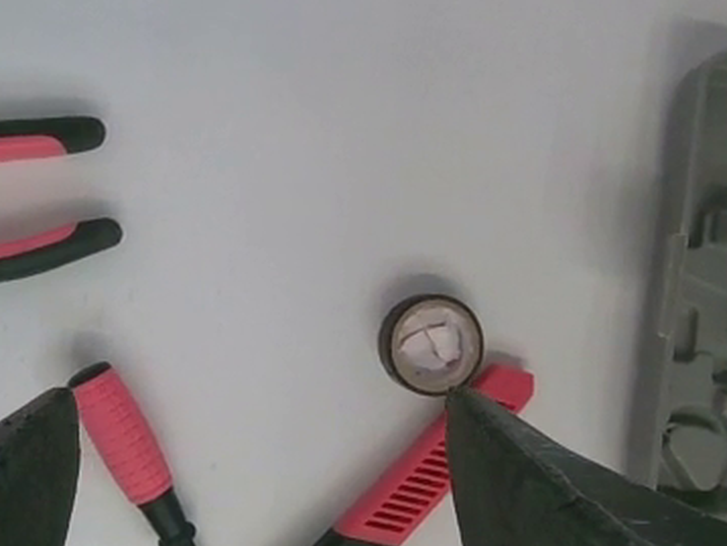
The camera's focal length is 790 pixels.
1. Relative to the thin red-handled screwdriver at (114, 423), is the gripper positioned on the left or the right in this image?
right
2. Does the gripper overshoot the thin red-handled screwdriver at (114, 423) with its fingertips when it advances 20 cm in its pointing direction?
yes
